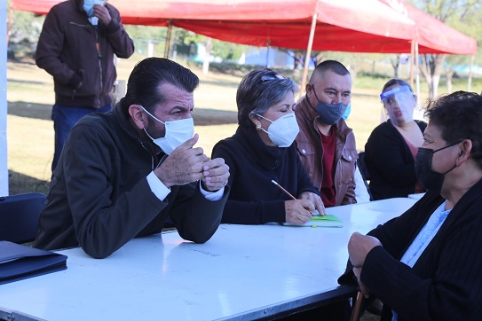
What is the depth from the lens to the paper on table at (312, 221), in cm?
326.6
